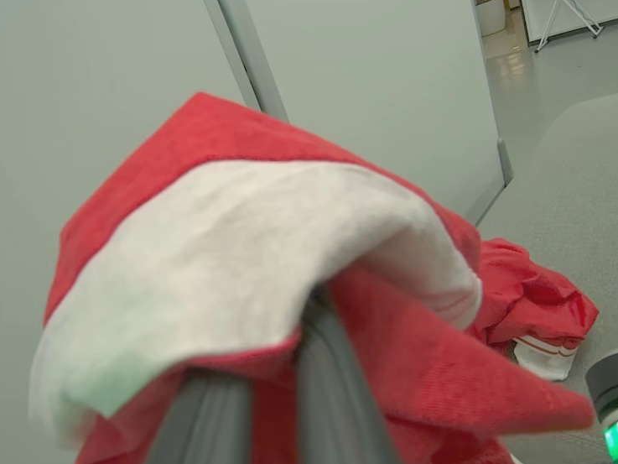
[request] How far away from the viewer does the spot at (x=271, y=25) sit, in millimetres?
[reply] The distance between the lens and the spot at (x=271, y=25) is 717 millimetres.
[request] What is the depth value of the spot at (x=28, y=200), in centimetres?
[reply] The depth of the spot at (x=28, y=200) is 43.8 centimetres.
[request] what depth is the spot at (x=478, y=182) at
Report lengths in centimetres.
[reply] Relative to the camera, the spot at (x=478, y=182) sits at a depth of 135.4 centimetres.
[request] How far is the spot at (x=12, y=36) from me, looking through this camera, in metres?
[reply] The estimated depth of the spot at (x=12, y=36) from the camera is 0.413 metres.
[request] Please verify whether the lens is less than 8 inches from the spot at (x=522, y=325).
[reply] no
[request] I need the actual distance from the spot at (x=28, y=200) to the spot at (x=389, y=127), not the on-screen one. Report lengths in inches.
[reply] A string stretched from the spot at (x=28, y=200) to the spot at (x=389, y=127) would measure 31.0 inches.
